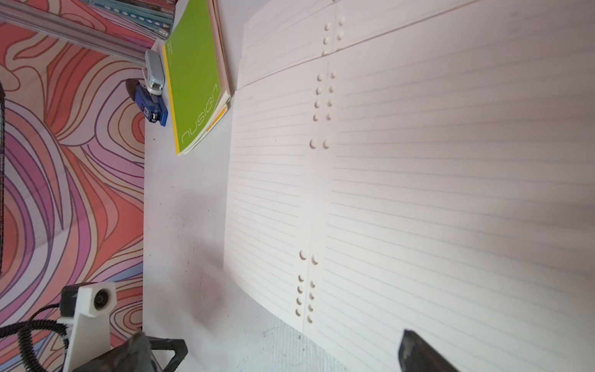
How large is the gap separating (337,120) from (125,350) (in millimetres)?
184

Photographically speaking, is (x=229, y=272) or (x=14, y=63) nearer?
(x=229, y=272)

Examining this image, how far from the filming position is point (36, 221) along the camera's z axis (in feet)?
1.825

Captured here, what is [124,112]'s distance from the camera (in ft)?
2.288

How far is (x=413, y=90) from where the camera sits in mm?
166

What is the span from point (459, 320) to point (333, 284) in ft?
0.273

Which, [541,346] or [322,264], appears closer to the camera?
[541,346]

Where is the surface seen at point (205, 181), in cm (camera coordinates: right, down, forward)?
(-14.1, -0.6, 38.2)

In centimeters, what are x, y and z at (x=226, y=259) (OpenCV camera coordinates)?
(-9.4, 9.0, 32.6)

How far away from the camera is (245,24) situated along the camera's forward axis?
0.317m

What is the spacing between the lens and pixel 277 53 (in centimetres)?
26.6

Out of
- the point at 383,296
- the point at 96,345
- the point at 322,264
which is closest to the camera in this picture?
the point at 383,296

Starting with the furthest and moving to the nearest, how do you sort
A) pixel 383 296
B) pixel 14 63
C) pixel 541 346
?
pixel 14 63 > pixel 383 296 > pixel 541 346

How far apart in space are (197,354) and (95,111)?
25.03 inches

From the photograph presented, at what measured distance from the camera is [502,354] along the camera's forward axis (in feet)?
0.423

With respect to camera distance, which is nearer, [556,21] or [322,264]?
[556,21]

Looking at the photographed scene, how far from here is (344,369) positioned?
0.192 metres

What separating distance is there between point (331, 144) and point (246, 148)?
5.00 inches

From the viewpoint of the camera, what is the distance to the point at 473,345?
13.7 cm

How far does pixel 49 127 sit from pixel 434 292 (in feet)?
2.726

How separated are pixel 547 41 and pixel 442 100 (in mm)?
43

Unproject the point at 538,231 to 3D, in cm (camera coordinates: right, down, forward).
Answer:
(10.7, 1.9, 12.3)

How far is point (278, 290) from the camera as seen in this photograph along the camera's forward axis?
24.8cm
